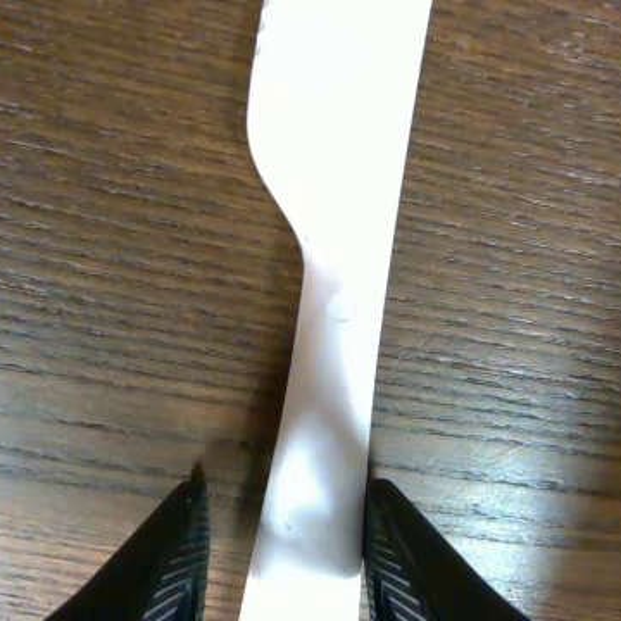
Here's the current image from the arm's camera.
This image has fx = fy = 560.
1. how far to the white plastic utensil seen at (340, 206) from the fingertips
Approximately 5 centimeters.
